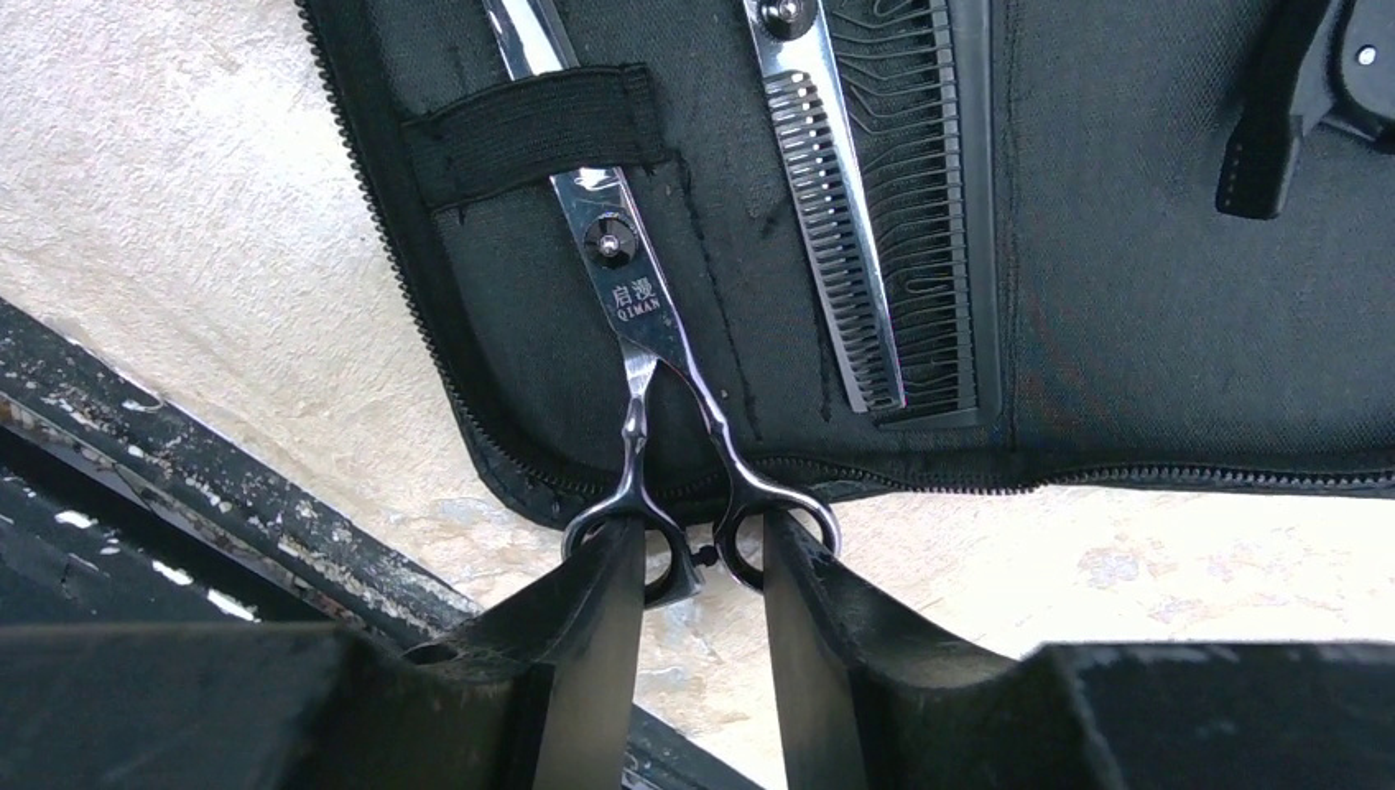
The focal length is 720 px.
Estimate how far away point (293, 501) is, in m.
0.150
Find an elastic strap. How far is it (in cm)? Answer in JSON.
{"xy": [527, 124], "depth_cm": 11.6}
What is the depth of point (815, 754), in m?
0.073
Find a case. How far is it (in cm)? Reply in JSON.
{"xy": [1119, 297], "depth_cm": 12.5}
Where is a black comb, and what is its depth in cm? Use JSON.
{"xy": [938, 198], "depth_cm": 12.0}
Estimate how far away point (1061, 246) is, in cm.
12.4
